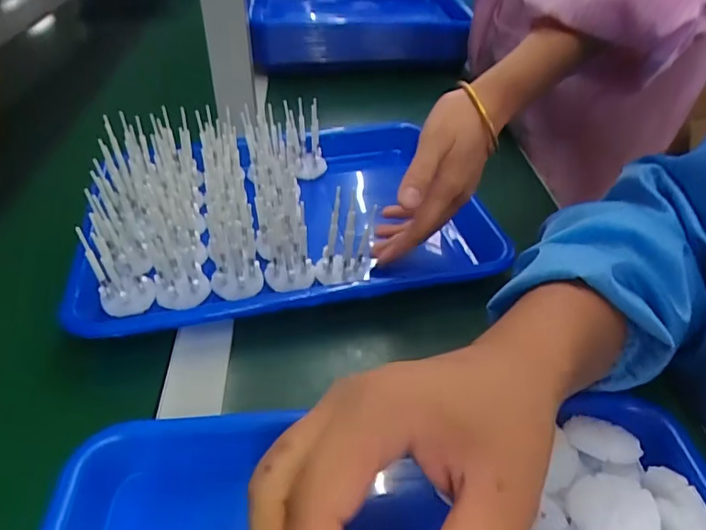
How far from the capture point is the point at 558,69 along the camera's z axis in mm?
373

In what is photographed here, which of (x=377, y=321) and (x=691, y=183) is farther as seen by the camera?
(x=377, y=321)

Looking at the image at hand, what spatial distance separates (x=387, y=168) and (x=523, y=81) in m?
0.227

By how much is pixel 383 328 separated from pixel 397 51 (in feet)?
1.493

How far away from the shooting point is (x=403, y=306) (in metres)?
0.400

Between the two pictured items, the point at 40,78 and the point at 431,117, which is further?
the point at 40,78

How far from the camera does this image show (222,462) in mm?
284

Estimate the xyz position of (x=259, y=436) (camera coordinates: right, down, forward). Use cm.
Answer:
(-5.1, 9.4, 28.5)

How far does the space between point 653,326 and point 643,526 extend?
0.327 ft

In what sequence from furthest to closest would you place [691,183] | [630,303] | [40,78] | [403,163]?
[40,78] > [403,163] > [691,183] > [630,303]

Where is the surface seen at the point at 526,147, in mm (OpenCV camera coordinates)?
(190, -129, 569)

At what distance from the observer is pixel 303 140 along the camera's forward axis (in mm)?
521

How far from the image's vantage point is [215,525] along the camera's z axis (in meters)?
0.270

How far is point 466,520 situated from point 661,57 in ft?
1.109

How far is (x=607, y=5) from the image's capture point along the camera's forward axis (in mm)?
339

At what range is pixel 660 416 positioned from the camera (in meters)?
0.293

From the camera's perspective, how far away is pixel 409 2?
94.6cm

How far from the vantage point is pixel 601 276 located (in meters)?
0.277

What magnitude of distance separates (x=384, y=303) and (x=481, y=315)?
7.5 cm

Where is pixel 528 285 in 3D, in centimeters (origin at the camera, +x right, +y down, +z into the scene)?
(10.3, 1.2, 30.5)

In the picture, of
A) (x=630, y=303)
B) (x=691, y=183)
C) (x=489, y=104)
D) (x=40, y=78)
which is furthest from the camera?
(x=40, y=78)

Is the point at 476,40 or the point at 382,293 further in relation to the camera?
the point at 476,40

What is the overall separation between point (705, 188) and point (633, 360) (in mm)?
114
